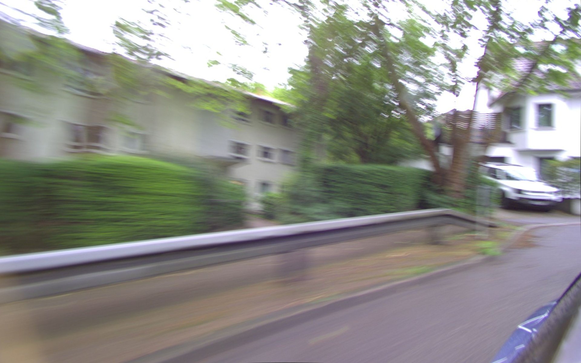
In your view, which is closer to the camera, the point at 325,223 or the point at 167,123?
the point at 325,223

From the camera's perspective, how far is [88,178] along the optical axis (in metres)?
3.99

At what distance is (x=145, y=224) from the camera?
14.4 feet

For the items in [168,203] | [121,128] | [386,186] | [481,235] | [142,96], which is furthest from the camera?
[121,128]

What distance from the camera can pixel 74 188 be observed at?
3.88 metres

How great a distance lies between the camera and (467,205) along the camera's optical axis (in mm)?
10079

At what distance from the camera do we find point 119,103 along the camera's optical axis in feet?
50.3

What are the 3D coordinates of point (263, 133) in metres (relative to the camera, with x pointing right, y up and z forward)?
(-1.73, 3.16, 22.35)

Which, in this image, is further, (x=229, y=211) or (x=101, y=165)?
(x=229, y=211)

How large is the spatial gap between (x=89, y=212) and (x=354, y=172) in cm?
658

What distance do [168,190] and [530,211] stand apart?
585 inches

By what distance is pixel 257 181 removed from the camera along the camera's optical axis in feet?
72.1

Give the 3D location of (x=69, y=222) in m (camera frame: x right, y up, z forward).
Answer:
(-2.76, -0.54, 3.83)

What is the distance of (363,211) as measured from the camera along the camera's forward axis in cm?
897

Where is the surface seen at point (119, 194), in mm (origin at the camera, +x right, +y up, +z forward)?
(-2362, -220, 4248)

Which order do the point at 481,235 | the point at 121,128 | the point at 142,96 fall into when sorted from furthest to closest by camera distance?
the point at 121,128
the point at 481,235
the point at 142,96

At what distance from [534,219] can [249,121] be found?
16.8 meters

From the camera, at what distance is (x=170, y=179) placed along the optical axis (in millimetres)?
4818

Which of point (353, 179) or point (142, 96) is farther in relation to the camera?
point (353, 179)

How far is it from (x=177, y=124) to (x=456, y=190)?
14359 millimetres

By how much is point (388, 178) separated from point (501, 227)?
3.23 m

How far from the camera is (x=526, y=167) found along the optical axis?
14475 millimetres

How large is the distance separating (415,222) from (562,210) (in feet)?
41.9
